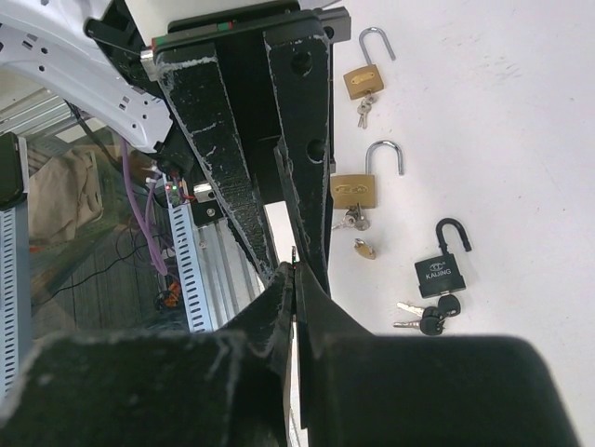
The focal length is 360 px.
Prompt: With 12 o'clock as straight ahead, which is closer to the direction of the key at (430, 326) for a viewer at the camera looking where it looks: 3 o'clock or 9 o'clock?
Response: 3 o'clock

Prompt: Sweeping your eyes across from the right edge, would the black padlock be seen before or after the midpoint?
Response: before

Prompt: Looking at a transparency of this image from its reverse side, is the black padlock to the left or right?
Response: left

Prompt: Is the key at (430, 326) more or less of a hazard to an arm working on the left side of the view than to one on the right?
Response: less

